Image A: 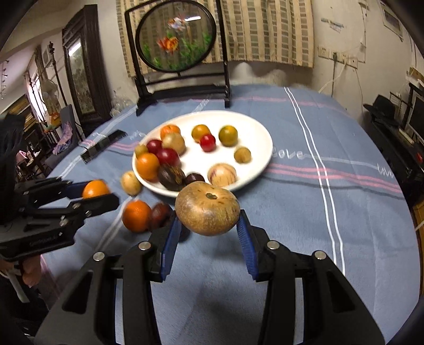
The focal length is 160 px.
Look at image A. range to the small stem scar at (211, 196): 11cm.
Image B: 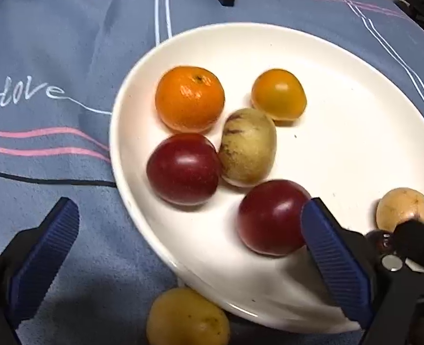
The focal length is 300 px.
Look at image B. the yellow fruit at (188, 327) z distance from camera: 11cm.
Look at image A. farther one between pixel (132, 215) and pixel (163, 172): Pixel (163, 172).
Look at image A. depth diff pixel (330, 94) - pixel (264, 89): 25cm.
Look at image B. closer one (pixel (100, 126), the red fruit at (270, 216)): The red fruit at (270, 216).
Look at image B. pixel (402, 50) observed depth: 35cm.
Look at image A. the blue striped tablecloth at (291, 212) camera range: 19cm.
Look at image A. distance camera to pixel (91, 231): 20cm.
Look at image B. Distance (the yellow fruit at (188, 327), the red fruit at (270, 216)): 6cm.
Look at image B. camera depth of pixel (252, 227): 14cm.
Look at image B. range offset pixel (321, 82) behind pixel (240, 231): 10cm.
